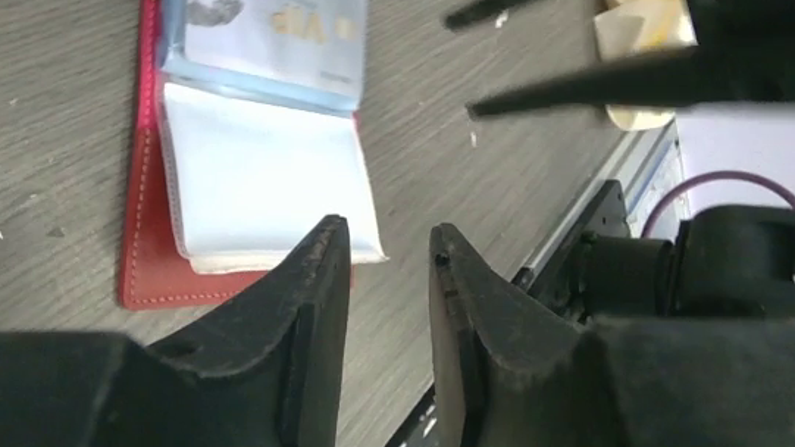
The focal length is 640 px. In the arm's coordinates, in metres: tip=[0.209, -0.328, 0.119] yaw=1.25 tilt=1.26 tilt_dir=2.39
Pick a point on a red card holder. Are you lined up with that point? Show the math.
Red card holder: pixel (160, 283)
Where the gripper would land if it went straight down: (172, 240)
Error right in the picture ≈ 0.001 m
Error up in the picture ≈ -0.013 m
Picture right, in the arm's axes = (cos(yaw), sin(yaw)) = (cos(1.25), sin(1.25)) = (0.315, 0.949)
Picture up, in the arm's axes = (-sin(yaw), cos(yaw)) = (-0.949, 0.315)
Move = error right × picture right + error up × picture up = 0.001 × (0.315, 0.949) + (-0.013) × (-0.949, 0.315) = (0.013, -0.003) m
Goal = tip + move = (0.209, -0.328) + (0.013, -0.003) = (0.222, -0.331) m
Distance to move = √(0.013² + (-0.003)²) = 0.013 m
Lined up (within 0.02 m)? 0.013 < 0.02, so yes
